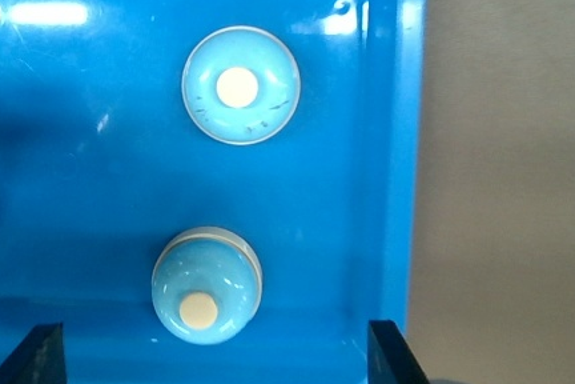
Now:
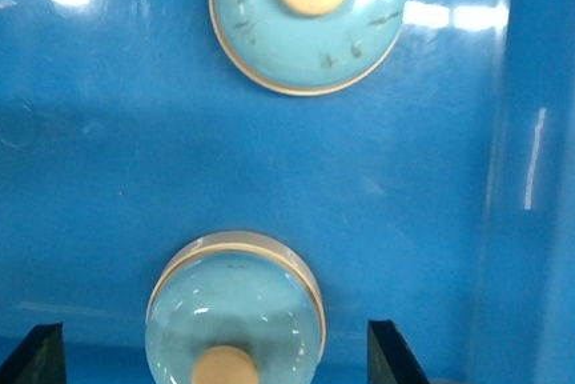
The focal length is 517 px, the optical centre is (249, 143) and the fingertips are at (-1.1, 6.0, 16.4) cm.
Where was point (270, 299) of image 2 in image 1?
[225, 266]
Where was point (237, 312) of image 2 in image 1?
[205, 273]
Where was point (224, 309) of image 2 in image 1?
[197, 272]
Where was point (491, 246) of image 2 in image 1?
[359, 227]
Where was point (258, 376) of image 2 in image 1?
[217, 309]
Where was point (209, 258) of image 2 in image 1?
[188, 243]
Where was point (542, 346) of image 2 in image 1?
[385, 280]
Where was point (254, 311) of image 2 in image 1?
[215, 272]
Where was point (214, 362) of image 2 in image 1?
[192, 301]
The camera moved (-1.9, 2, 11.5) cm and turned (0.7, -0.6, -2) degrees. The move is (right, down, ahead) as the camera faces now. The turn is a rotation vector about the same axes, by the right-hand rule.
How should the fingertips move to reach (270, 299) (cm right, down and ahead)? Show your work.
In image 1: (225, 266)
Lens distortion: small
Corrected for the turn = (225, 266) rotated by (-0.7, 0.6, 2) degrees = (226, 272)
Shift in x = 226 − 270 = -44 px
Pixels from centre = 226 − 249 = -23 px
Depth = (focal length × move right − pixels from centre × move ahead) / shift = (517 × (-1.9) − (-23) × 11.5) / (-44) = (-982.3 − (-264.5)) / (-44) = -717.8 / (-44) = 16.3 cm
Right of the camera = (x − centre x) × depth / focal length = (270 − 249) × 16.3 / 517 = 0.7 cm
Down from the camera = (y − centre y) × depth / focal length = (299 − 143) × 16.3 / 517 = 4.9 cm
From the fingertips = (right, down, depth) − fingertips = (0.7, 4.9, 16.3) − (-1.1, 6.0, 16.4) = (1.8, -1.1, -0.1) cm
Between the fingers? maybe
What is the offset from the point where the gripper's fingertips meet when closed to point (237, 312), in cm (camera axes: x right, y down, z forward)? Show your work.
In image 1: (205, 273)
Lens distortion: small
Corrected for the turn = (205, 273) rotated by (-0.7, 0.6, 2) degrees = (206, 278)
Shift in y = 278 − 312 = -34 px
Pixels from centre = 278 − 143 = 135 px
Depth = (focal length × move down − pixels from centre × move ahead) / shift = (517 × 2 − 135 × 11.5) / (-34) = (1034 − 1552.5) / (-34) = -518.5 / (-34) = 15.2 cm
Right of the camera = (x − centre x) × depth / focal length = (237 − 249) × 15.2 / 517 = -0.4 cm
Down from the camera = (y − centre y) × depth / focal length = (312 − 143) × 15.2 / 517 = 5.0 cm
From the fingertips = (right, down, depth) − fingertips = (-0.4, 5.0, 15.2) − (-1.1, 6.0, 16.4) = (0.7, -1.0, -1.2) cm
Between the fingers? maybe
